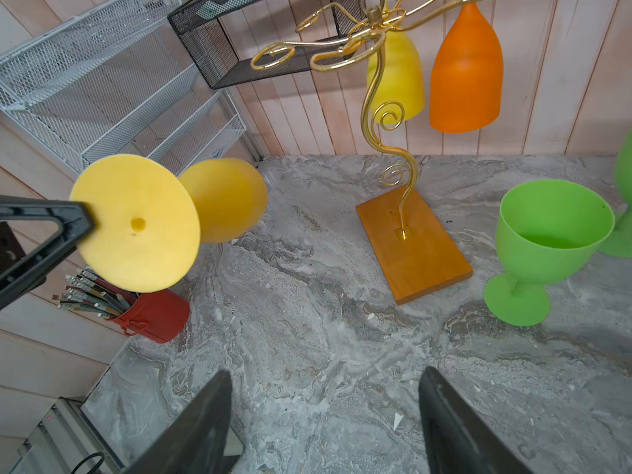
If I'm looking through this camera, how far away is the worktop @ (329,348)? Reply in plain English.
The worktop @ (329,348) sits about 41.9 cm away.

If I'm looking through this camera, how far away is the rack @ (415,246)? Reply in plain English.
The rack @ (415,246) sits about 44.5 cm away.

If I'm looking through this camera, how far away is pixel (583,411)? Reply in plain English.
Pixel (583,411) sits about 27.8 cm away.

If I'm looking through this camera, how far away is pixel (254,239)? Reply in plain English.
Pixel (254,239) sits about 64.0 cm away.

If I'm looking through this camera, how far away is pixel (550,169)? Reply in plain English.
Pixel (550,169) sits about 45.7 cm away.

